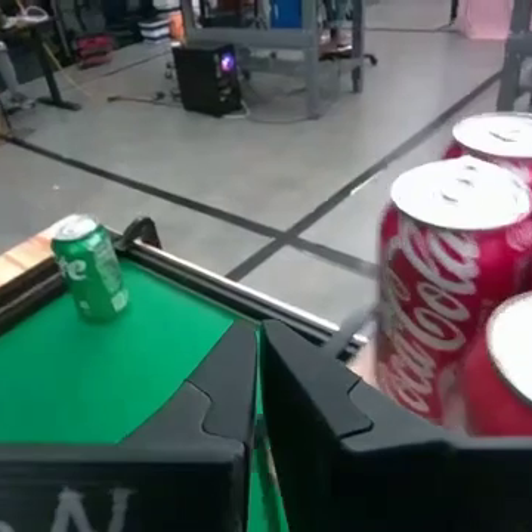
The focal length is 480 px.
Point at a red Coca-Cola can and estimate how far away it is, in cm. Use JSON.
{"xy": [525, 141], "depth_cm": 22.9}
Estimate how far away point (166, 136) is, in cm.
331.8
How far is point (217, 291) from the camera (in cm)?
58.3
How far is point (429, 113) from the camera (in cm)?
294.3
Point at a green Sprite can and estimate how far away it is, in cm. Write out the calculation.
Position in the image: (82, 246)
Endpoints: (70, 217), (111, 318)
Size in the image = sqrt((111 - 70)^2 + (318 - 217)^2) = 109 px
True size: about 12.8 cm
Depth = focal length * true size / size in the image = 480 * 12.8 / 109 = 56.4 cm
